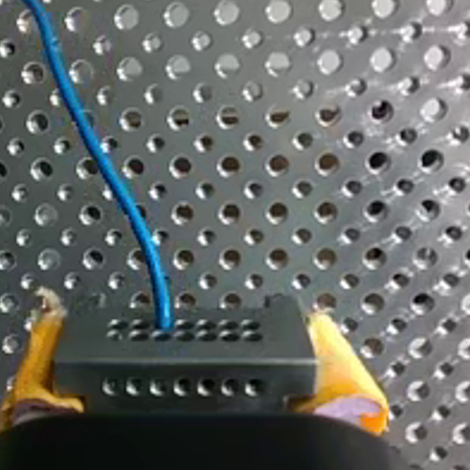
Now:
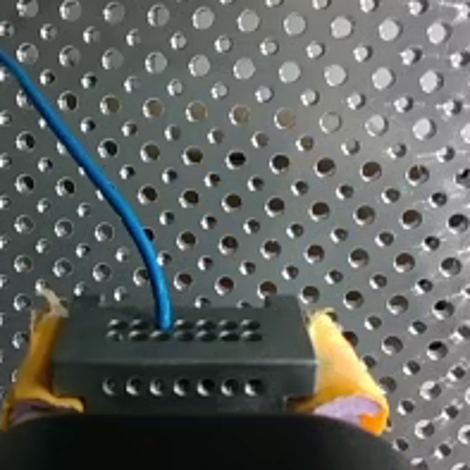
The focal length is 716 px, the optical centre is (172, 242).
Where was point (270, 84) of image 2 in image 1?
[155, 34]
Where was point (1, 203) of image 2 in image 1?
out of view
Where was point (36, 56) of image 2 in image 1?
out of view
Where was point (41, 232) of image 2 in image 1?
out of view
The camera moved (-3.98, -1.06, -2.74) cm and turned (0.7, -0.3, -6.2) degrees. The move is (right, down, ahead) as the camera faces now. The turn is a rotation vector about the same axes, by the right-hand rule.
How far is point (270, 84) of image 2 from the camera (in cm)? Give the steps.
Same point in image 1: (155, 34)
Lens distortion: small
With the camera's turn undone = (155, 34) rotated by (-0.7, 0.3, 6.2) degrees = (181, 43)
Shift in x = 181 − 270 = -89 px
Pixels from centre = 181 − 172 = 9 px
Depth = (focal length × move right − pixels from centre × move ahead) / shift = (716 × (-3.98) − 9 × (-2.74)) / (-89) = (-2849.68 − (-24.66)) / (-89) = -2825.02 / (-89) = 31.7 cm
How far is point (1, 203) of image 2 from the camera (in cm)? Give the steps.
Same point in image 1: out of view, so can't triangulate
Depth by eye ≈ 34.9 cm
